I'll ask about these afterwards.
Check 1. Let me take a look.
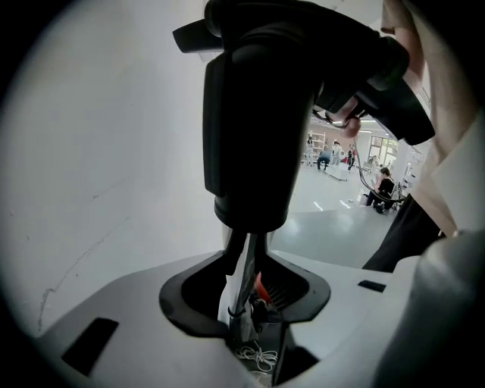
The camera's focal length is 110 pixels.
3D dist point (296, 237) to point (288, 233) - 0.11 m.
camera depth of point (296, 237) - 1.16 m.
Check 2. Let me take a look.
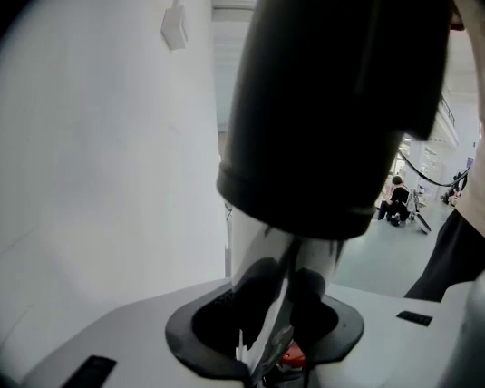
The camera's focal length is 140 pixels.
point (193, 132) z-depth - 0.57 m.
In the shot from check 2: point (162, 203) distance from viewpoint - 0.27 m.
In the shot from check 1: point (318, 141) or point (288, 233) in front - Point (288, 233).
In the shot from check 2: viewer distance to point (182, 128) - 0.42 m.
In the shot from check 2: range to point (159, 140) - 0.26 m.
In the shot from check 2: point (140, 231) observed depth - 0.18 m.
